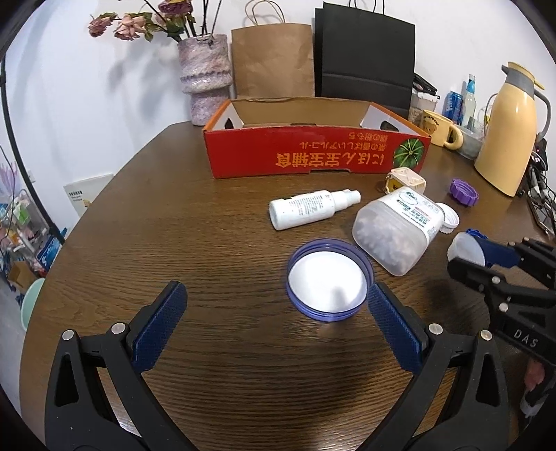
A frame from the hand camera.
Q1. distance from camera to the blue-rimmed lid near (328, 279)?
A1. 160 millimetres

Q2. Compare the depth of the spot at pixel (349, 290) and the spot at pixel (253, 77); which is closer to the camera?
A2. the spot at pixel (349, 290)

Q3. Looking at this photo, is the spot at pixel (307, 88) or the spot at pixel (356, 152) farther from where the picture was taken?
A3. the spot at pixel (307, 88)

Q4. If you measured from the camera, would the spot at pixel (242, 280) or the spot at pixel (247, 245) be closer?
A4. the spot at pixel (242, 280)

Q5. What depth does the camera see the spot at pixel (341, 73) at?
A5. 400 millimetres

